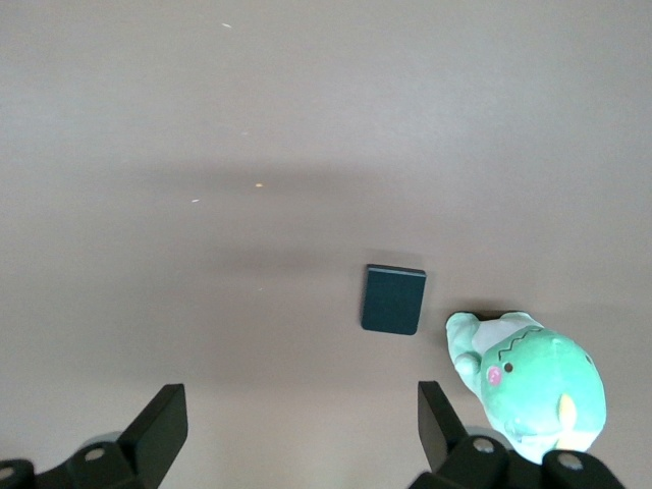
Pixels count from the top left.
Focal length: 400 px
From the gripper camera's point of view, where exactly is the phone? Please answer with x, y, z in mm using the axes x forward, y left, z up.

(488, -82, -64)

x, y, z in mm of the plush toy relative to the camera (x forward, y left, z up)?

(334, -172, -116)

